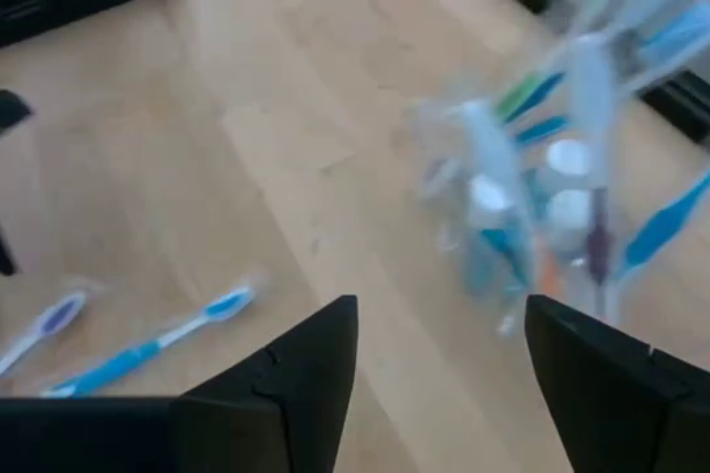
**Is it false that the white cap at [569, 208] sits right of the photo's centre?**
no

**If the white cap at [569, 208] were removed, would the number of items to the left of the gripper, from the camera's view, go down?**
no

